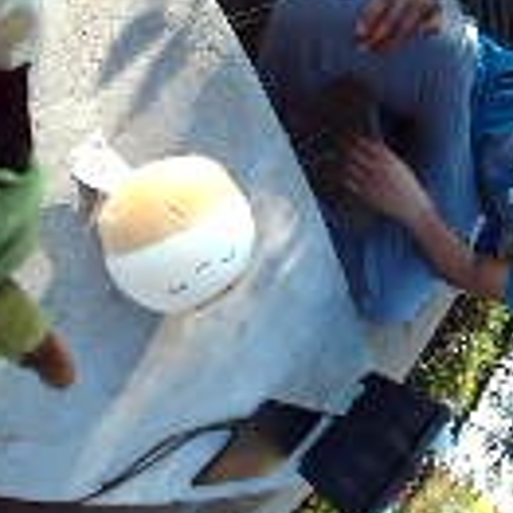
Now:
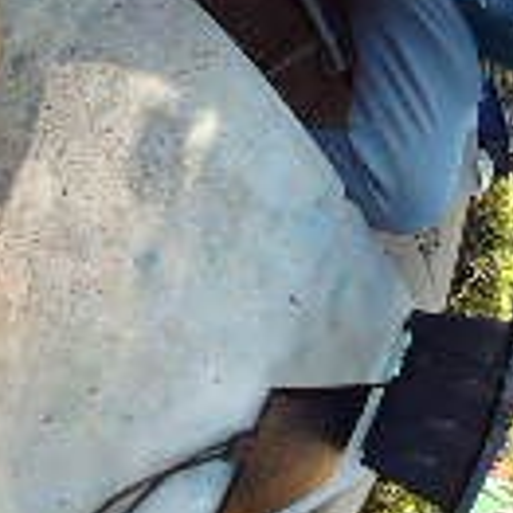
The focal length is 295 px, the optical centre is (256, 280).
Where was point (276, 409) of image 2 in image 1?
[264, 410]
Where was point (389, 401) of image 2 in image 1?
[333, 431]
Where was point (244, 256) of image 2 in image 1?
[279, 326]
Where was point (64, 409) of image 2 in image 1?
[179, 386]
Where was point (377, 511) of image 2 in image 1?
out of view
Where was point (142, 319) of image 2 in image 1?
[227, 350]
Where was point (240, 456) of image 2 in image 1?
[236, 432]
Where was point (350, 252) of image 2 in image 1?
[336, 327]
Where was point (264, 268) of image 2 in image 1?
[286, 333]
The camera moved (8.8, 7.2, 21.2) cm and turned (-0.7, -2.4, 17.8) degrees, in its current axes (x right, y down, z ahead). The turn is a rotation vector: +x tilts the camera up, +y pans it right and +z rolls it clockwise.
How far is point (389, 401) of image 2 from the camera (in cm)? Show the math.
Match in image 1: (333, 431)
Lens distortion: too large to triangulate
Estimated depth ≈ 66.3 cm
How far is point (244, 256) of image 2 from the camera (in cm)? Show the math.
Match in image 1: (279, 326)
Lens distortion: small
With the camera's turn undone = (279, 326) rotated by (0.7, 2.4, -17.8) degrees = (304, 311)
Shift in x = 304 - 244 = 60 px
Pixels from centre = 304 - 256 = 48 px
Depth = (focal length * move right - pixels from centre * move ahead) / shift = (295 * 8.8 - 48 * 21.2) / 60 = (2596 - 1017.6) / 60 = 1578.4 / 60 = 26.3 cm
